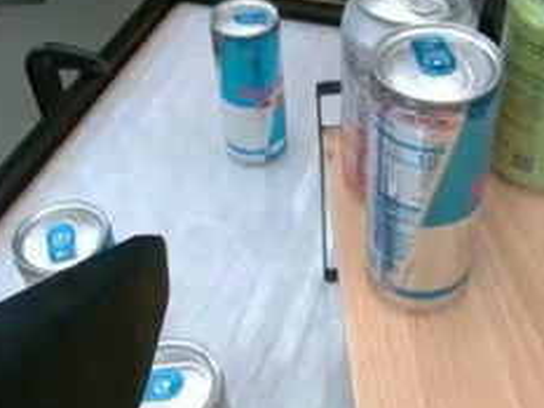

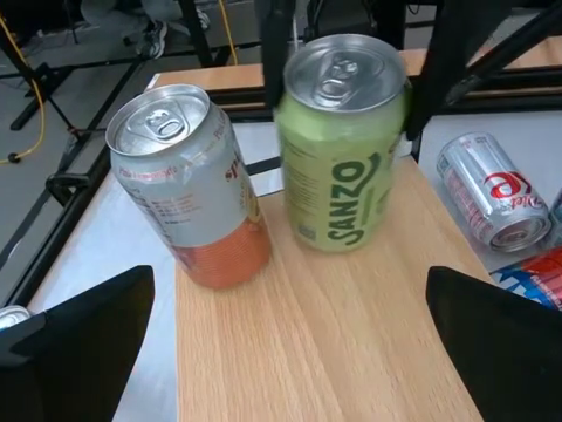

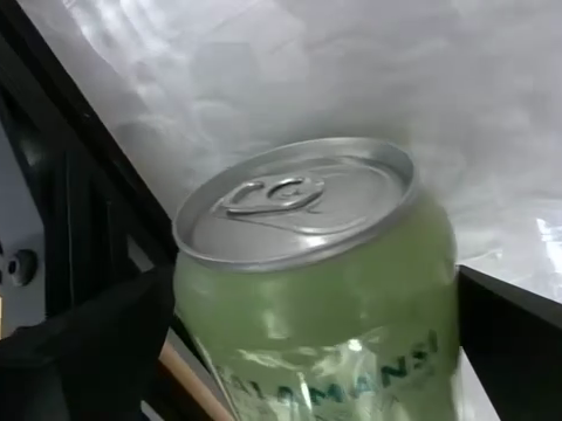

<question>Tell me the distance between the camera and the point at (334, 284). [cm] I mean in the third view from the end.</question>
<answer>That's 56.7 cm.</answer>
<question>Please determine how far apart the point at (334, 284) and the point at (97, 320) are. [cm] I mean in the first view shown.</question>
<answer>My estimate is 48.4 cm.</answer>
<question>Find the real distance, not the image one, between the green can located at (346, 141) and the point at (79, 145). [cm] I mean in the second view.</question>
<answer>Close to 235.2 cm.</answer>
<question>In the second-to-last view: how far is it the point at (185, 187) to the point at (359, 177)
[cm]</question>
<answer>Close to 8.9 cm.</answer>
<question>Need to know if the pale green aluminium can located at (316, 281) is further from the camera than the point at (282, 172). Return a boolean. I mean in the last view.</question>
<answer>false</answer>
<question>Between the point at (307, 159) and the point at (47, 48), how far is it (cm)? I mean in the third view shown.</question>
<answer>Around 8.4 cm, point to point.</answer>
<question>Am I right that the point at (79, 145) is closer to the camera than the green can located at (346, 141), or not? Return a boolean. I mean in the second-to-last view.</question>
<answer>false</answer>
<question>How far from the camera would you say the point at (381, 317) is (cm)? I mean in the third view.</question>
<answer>The camera is 7.7 cm from the point at (381, 317).</answer>
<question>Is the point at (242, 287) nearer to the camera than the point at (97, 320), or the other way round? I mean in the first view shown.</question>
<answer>That's the point at (97, 320).</answer>
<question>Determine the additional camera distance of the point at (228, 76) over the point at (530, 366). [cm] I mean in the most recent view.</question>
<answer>That's about 3.4 cm.</answer>
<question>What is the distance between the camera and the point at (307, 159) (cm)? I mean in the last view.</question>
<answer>10.7 cm from the camera.</answer>
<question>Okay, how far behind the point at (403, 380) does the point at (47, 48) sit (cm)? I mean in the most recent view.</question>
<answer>2.8 cm farther.</answer>
